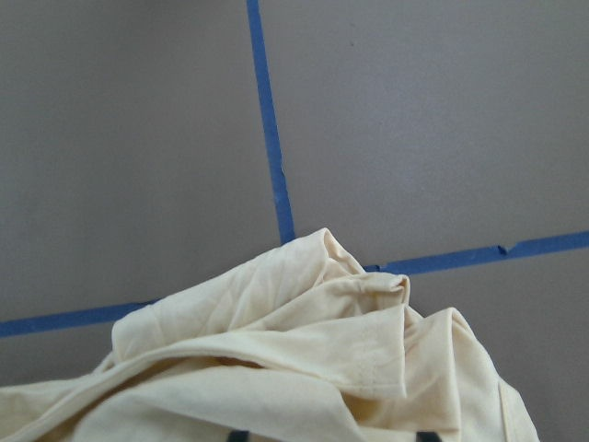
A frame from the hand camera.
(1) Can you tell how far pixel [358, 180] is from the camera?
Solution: Seen from the camera, pixel [358, 180] lies at a depth of 28.8cm.
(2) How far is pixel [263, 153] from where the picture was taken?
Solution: The image puts pixel [263, 153] at a depth of 30.4cm.
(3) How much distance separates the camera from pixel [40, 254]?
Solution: The range from the camera to pixel [40, 254] is 28.7cm.
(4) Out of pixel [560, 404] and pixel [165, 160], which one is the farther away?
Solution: From the camera's viewpoint, the farther of pixel [560, 404] and pixel [165, 160] is pixel [165, 160].
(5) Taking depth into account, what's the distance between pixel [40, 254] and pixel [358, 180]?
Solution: The vector from pixel [40, 254] to pixel [358, 180] has a length of 22.1cm.
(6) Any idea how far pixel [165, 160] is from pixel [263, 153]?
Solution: Taking depth into account, pixel [165, 160] and pixel [263, 153] are 7.2cm apart.
